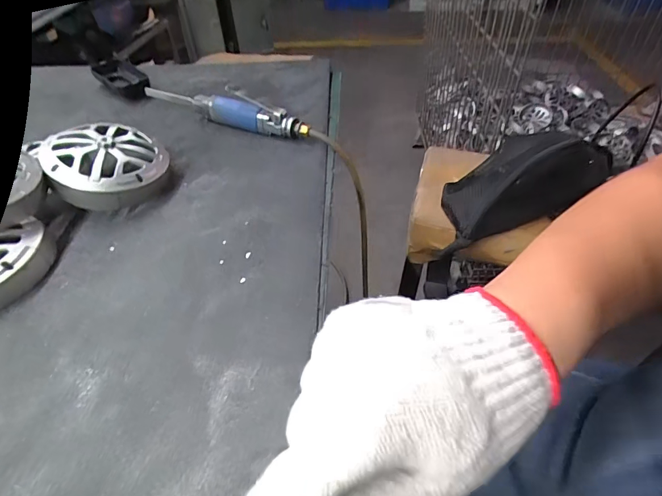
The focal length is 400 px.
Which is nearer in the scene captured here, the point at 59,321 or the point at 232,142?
the point at 59,321

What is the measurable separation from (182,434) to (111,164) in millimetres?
279

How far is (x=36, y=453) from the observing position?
0.258 metres

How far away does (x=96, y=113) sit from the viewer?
1.903 ft

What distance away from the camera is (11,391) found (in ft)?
0.945

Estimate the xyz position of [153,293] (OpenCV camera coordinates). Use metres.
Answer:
(-0.153, 0.039, 0.346)

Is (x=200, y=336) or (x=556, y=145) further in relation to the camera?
(x=556, y=145)

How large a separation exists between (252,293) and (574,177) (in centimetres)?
47.6

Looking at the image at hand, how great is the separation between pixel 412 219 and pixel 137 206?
0.355 meters

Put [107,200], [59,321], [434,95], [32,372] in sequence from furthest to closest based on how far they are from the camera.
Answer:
[434,95]
[107,200]
[59,321]
[32,372]

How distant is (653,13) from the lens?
1.567 metres

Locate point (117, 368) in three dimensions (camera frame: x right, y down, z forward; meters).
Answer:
(-0.160, 0.090, 0.301)

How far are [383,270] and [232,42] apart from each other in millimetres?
1350

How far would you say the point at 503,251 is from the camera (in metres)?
0.549

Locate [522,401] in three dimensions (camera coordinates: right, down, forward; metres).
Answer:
(0.085, 0.068, 0.178)

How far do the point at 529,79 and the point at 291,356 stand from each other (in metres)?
1.830

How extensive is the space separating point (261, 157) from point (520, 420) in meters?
0.391

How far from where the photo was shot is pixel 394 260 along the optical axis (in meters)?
1.515

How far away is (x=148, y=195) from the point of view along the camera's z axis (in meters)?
0.423

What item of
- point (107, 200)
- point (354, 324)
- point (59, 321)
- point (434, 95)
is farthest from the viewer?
point (434, 95)

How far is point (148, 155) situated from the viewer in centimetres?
43.1

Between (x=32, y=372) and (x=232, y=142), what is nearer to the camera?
(x=32, y=372)

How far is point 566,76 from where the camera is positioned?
1.706m
